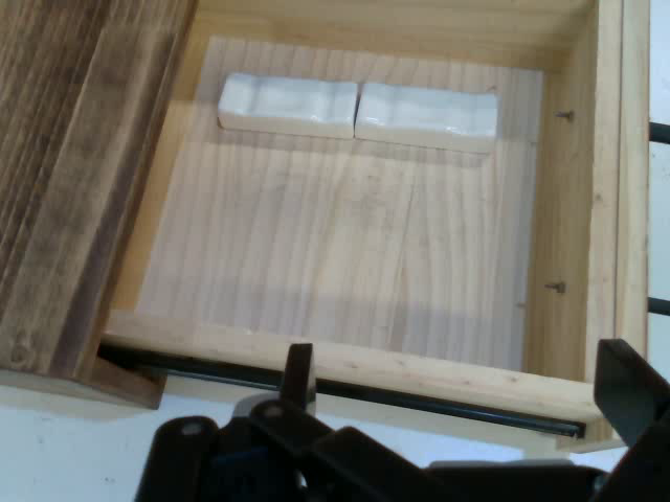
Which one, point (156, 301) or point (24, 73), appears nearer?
point (24, 73)

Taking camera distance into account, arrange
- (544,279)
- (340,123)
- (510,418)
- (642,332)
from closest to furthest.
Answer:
(642,332) < (510,418) < (544,279) < (340,123)

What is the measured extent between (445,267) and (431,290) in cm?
2.0

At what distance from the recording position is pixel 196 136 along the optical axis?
0.501 metres

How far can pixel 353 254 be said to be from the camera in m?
0.462

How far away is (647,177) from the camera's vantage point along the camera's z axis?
0.371m

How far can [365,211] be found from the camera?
1.552 ft

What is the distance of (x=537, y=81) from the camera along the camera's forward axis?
0.503 metres

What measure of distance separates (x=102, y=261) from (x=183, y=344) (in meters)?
0.063

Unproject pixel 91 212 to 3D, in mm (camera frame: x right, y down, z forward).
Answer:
(-137, -21, 358)

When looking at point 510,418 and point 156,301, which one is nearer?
point 510,418

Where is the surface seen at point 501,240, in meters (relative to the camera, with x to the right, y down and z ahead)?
(0.121, -0.007, 0.462)

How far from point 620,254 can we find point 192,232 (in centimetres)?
29.1

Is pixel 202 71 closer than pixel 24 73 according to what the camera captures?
No

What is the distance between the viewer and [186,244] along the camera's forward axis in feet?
1.545

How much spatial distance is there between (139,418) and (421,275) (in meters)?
0.225

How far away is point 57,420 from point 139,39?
272 mm

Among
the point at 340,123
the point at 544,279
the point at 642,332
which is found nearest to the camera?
the point at 642,332

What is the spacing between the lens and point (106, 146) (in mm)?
373

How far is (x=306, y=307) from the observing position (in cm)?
45.0

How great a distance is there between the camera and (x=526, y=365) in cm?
43.0

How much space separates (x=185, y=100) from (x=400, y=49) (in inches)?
6.96

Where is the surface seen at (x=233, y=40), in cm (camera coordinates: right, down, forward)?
(-8.4, -17.5, 52.9)
